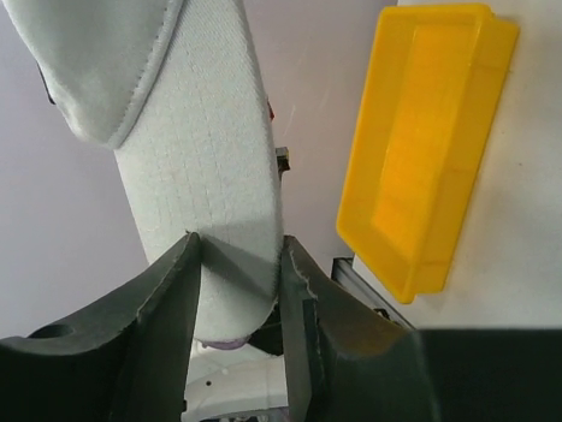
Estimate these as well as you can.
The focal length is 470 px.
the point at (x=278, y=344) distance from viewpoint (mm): 440
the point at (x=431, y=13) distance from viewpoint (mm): 600
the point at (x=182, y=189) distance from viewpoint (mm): 146
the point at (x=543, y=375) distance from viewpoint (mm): 33
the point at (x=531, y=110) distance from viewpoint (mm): 512
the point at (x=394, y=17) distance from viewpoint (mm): 692
